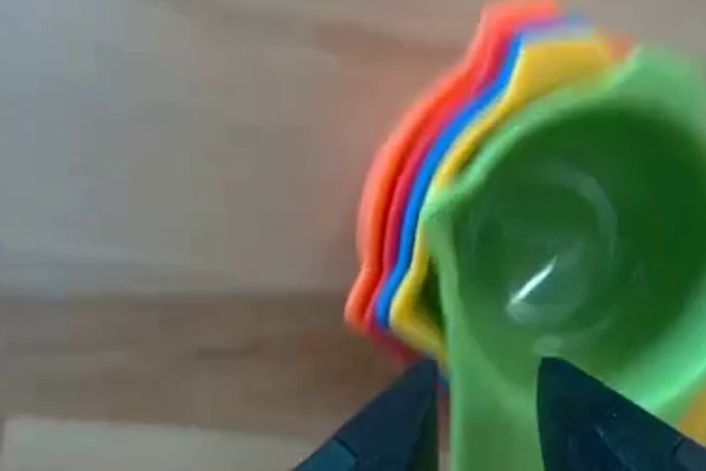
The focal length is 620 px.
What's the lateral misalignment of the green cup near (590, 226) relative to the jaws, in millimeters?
From here, 27 mm to the right.
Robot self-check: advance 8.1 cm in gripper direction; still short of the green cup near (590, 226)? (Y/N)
N
